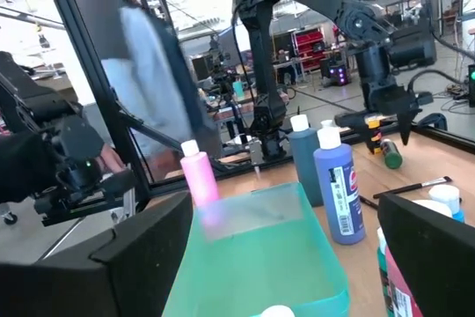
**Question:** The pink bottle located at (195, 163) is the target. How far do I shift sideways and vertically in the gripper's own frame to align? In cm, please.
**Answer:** left 12.7 cm; down 13.2 cm

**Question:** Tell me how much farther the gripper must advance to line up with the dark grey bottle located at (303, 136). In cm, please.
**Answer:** approx. 35.7 cm

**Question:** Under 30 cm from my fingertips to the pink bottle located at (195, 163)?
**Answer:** nope

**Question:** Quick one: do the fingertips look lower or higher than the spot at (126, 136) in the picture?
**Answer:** lower

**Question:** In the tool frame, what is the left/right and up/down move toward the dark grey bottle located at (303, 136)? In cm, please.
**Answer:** right 5.7 cm; down 8.1 cm

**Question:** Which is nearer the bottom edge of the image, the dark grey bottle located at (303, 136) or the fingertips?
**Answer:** the fingertips

